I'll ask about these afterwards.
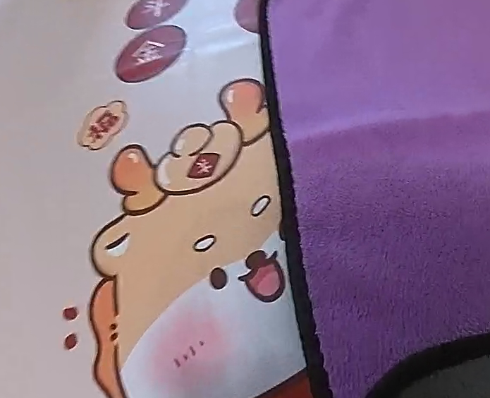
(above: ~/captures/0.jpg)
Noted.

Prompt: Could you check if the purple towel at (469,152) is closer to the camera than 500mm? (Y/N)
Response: Y

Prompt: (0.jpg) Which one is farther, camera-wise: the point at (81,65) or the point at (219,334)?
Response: The point at (81,65)

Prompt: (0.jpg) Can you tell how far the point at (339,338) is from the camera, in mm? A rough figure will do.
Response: 166mm

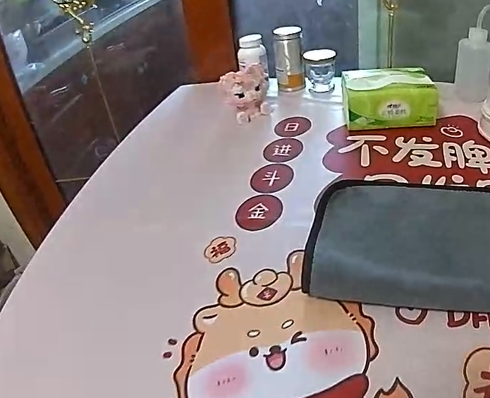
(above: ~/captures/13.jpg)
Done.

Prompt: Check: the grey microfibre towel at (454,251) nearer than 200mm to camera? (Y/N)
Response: N

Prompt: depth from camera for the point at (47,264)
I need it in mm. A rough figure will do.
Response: 538mm

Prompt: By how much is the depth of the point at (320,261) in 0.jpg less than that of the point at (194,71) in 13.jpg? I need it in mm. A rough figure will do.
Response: 711mm

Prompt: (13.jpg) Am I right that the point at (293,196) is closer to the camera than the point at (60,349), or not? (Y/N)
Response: N

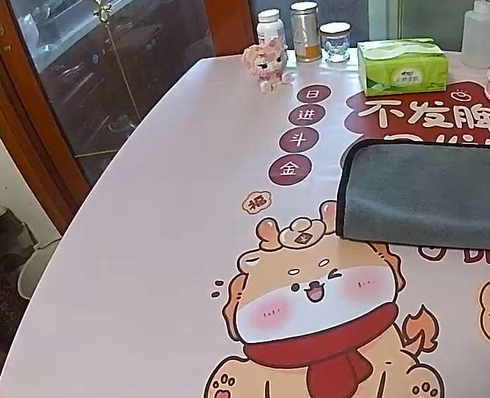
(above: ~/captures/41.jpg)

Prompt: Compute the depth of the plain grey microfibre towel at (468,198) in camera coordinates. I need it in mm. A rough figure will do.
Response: 445mm

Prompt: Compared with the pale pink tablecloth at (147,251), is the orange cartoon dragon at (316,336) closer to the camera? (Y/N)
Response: Y

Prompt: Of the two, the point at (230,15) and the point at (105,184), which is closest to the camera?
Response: The point at (105,184)

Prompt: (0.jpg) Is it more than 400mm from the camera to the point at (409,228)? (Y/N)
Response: N

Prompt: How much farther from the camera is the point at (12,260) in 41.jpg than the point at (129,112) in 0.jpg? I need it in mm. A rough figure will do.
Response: 1251mm

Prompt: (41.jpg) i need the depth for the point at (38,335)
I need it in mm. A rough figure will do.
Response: 473mm

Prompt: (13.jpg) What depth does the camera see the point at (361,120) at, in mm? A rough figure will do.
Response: 611mm

